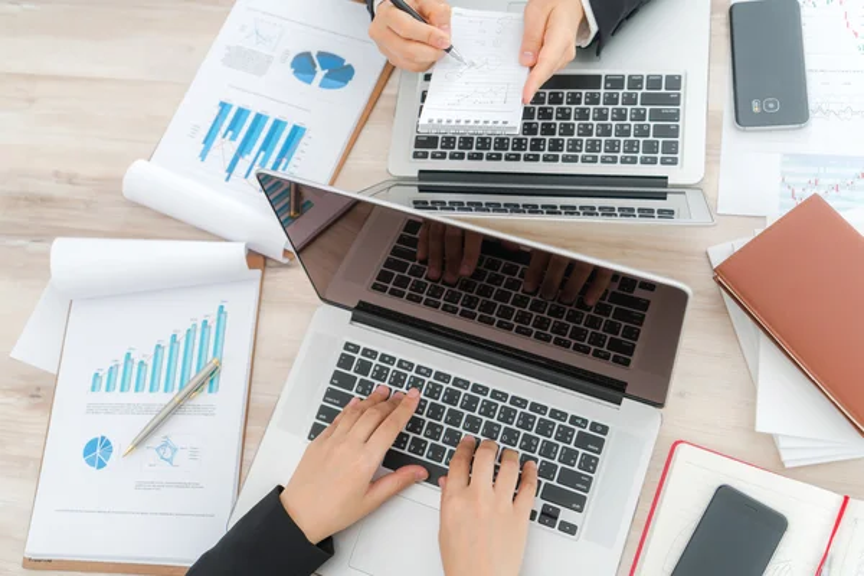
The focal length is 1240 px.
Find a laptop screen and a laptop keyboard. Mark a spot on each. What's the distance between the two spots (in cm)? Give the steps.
Laptop screen: pixel (484, 288), depth ≈ 108.0 cm
Laptop keyboard: pixel (478, 419), depth ≈ 115.2 cm
Offset in the image plane ≈ 12.2 cm
Depth offset = 115.2 − 108.0 = 7.2 cm
Straight-line distance = √(offset in the image plane² + depth offset²) = √(12.2² + 7.2²) = 14.2 cm
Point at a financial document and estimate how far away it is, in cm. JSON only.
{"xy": [120, 406], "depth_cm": 122.5}
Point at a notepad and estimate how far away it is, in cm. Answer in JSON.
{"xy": [478, 78], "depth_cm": 114.4}
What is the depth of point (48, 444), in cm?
121.7
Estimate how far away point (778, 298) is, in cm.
110.2
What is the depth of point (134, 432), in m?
1.213
